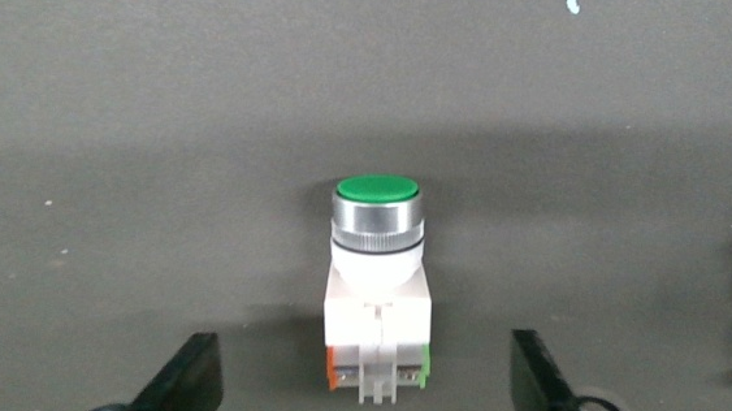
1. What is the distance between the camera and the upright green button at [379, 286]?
Approx. 14.4 centimeters
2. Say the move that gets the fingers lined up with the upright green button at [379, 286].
Right 0.5 centimeters, up 3.2 centimeters
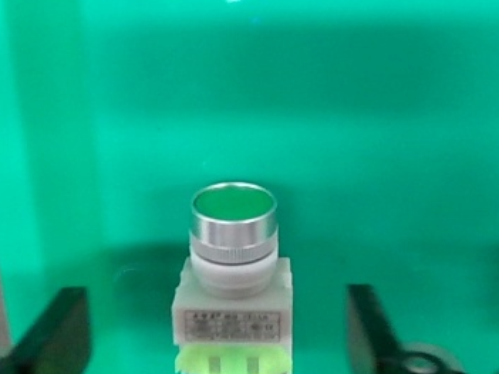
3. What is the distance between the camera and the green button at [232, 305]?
Approx. 16.6 centimeters
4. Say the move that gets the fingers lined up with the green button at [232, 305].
Right 0.4 centimeters, up 0.7 centimeters
